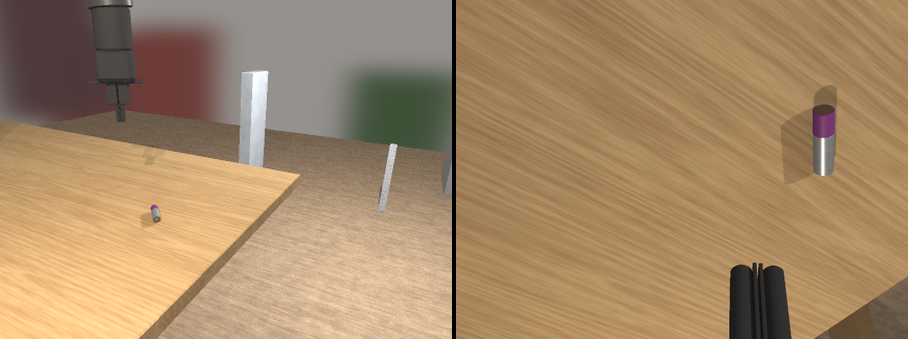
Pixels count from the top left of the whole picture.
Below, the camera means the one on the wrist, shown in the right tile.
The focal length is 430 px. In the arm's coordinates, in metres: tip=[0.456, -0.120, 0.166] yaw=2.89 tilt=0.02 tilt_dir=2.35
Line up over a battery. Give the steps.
Battery: at (823, 139)
Going straight down, the gripper lands at: (739, 53)
Gap right in the image ≈ 0.058 m
Gap up in the image ≈ -0.052 m
Image right, in the arm's axes = (cos(yaw), sin(yaw)) = (cos(2.89), sin(2.89)) = (-0.969, 0.249)
Image up, in the arm's axes = (-sin(yaw), cos(yaw)) = (-0.249, -0.969)
Move = gap right × image right + gap up × image up = 0.058 × (-0.969, 0.249) + (-0.052) × (-0.249, -0.969) = (-0.043, 0.065) m
New position = tip + move = (0.456, -0.120) + (-0.043, 0.065) = (0.413, -0.055) m
Distance to move = √((-0.043)² + 0.065²) = 0.078 m
Lined up already (within 0.02 m)? 0.078 ≥ 0.02, so no
